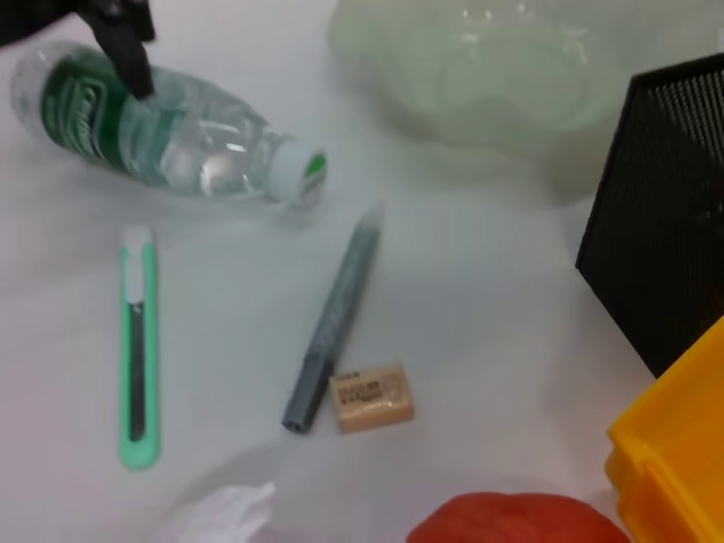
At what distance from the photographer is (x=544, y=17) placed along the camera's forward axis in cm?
46.0

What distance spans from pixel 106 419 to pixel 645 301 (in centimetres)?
23.0

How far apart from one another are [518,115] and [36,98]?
0.259 metres

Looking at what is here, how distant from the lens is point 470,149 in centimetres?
39.4

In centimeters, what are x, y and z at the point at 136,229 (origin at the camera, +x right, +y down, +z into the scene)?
(-12.0, -2.3, 35.5)

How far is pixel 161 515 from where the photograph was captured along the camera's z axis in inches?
10.41

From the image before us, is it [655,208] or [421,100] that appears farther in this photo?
[421,100]

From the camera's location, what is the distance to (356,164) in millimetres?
390

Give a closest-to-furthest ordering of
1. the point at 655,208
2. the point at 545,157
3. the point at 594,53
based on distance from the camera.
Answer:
1. the point at 655,208
2. the point at 545,157
3. the point at 594,53

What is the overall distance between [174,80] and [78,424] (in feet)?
0.571

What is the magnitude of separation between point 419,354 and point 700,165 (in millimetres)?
137

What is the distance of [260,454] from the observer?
0.912 feet

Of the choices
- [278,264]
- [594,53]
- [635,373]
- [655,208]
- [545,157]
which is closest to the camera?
[655,208]

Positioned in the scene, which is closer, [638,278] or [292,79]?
[638,278]

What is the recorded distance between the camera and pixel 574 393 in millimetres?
292

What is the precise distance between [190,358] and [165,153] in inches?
4.15

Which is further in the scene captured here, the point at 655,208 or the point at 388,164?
the point at 388,164

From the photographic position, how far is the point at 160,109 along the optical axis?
341mm

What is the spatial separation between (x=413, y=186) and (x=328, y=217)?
52 mm

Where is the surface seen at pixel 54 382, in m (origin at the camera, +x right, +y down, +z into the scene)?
(-0.138, 0.048, 0.303)

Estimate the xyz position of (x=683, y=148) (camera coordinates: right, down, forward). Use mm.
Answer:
(108, -43, 237)

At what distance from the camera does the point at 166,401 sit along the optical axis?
0.968ft

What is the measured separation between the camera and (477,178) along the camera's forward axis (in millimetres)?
380
